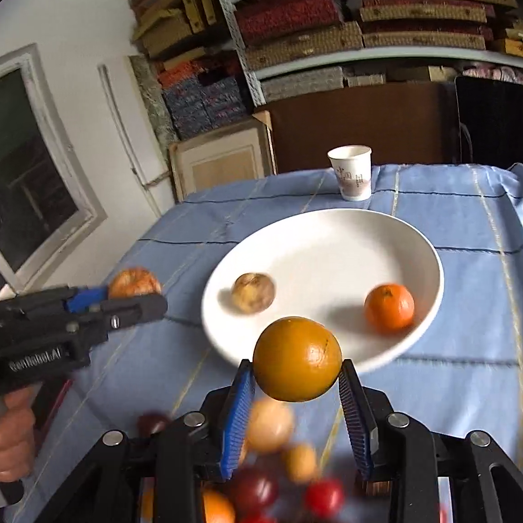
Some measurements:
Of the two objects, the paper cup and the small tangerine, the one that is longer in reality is the paper cup.
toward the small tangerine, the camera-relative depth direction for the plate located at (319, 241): closer
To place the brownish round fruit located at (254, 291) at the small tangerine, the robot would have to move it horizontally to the right in the image.
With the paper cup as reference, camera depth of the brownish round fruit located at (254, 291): closer.
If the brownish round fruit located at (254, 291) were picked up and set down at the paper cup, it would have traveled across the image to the right.
